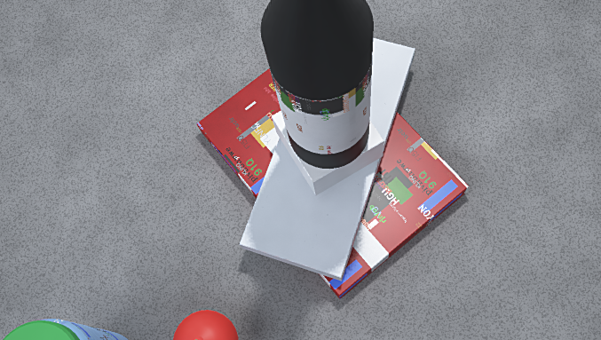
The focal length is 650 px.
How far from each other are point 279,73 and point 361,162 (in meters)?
0.204

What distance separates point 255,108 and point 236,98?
24 millimetres

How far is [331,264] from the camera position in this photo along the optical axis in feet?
2.020

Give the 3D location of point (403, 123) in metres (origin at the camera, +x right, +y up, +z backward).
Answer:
(0.107, 0.048, -0.678)

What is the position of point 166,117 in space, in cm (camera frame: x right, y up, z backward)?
(-15.0, 5.9, -73.3)

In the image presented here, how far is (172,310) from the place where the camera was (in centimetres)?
66.4

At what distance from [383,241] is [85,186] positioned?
32.8cm

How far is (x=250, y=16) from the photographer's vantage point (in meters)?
0.766

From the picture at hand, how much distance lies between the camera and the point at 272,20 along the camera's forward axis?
415 millimetres

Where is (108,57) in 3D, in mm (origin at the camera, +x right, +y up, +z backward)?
(-224, 132, -764)

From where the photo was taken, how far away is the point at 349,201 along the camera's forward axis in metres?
0.634

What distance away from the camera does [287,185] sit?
644 millimetres

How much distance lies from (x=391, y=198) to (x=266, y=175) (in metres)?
0.127

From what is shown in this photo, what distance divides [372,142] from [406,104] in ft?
0.424

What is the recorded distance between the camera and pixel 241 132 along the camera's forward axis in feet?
2.263

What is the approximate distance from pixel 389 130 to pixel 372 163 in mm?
41

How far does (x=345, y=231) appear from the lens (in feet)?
2.049

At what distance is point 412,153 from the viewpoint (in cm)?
66.7
